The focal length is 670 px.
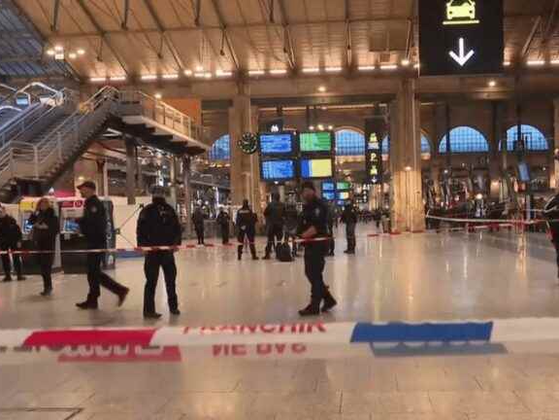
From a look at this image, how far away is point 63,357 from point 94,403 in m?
0.40

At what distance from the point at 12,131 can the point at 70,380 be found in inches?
625

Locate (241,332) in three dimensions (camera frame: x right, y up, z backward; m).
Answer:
(-0.23, -0.73, -3.99)

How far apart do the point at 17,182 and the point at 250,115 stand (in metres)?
21.3

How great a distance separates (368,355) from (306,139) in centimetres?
1723

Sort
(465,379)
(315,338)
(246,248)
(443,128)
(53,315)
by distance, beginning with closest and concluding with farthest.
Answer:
1. (315,338)
2. (465,379)
3. (53,315)
4. (246,248)
5. (443,128)

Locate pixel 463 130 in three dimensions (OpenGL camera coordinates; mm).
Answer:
(16114, 6935, -59463)

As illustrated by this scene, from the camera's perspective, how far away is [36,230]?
10992 millimetres

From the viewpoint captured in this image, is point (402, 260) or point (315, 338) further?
point (402, 260)

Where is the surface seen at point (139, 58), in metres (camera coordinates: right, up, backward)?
(-7.16, 7.70, -34.27)

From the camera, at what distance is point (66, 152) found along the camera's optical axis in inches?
761

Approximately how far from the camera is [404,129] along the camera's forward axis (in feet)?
120

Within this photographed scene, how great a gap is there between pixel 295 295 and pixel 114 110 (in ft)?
51.4

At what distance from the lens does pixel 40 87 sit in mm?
24779

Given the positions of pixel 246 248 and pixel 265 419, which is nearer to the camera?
pixel 265 419

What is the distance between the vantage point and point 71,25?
3181 centimetres

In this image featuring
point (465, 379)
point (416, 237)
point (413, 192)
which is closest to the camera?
point (465, 379)

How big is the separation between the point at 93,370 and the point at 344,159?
186 feet

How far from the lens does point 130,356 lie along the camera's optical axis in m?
4.52

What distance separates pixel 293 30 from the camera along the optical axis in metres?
31.7

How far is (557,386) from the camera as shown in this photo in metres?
4.67

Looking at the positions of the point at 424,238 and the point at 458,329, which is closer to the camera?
the point at 458,329

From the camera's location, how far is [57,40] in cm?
3254
